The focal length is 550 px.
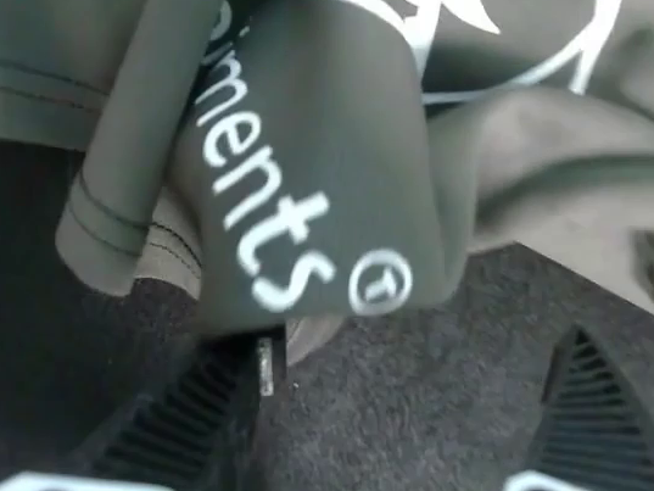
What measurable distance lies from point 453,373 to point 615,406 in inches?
3.41

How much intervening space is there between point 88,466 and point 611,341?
0.162 meters

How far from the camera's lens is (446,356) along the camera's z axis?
0.600 feet

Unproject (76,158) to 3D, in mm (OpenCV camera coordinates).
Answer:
(-78, -27, 169)

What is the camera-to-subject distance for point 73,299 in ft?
0.577

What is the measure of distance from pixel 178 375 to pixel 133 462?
2.1 cm

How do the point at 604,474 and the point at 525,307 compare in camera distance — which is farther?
the point at 525,307

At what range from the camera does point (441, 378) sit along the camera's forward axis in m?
0.184

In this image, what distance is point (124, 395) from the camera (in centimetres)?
18.2

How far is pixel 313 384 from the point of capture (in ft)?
0.601

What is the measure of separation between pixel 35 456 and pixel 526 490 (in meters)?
0.170

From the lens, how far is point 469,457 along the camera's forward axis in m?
0.189

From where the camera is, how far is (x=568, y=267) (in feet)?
0.584

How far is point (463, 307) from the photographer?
0.590 ft

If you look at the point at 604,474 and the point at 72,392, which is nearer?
the point at 604,474

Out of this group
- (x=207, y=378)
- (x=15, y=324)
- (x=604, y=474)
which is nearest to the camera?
(x=604, y=474)

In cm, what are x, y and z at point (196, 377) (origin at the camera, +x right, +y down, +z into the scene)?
(-2.5, 2.5, 10.5)
